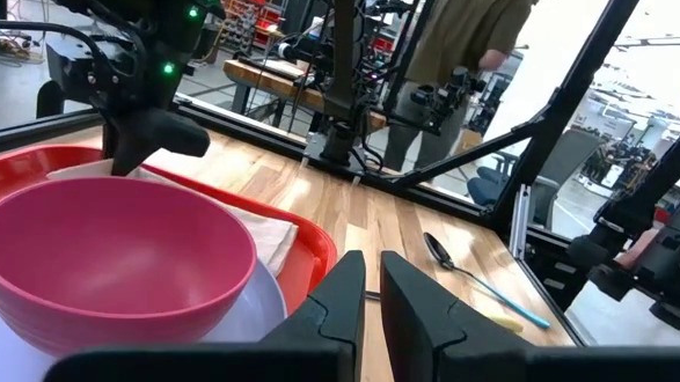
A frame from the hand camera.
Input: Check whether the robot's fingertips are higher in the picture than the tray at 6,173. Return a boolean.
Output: False.
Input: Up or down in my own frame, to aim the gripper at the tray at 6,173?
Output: Down.
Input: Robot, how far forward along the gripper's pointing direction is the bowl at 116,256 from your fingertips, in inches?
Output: 6.3 in.
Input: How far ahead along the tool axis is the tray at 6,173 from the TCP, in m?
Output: 0.272 m.
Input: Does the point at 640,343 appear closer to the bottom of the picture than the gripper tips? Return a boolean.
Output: True.
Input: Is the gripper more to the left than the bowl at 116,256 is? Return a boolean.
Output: False
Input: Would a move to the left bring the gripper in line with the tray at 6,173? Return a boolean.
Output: True
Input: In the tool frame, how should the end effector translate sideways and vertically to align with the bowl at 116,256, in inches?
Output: Left: 7.3 in; down: 3.1 in.
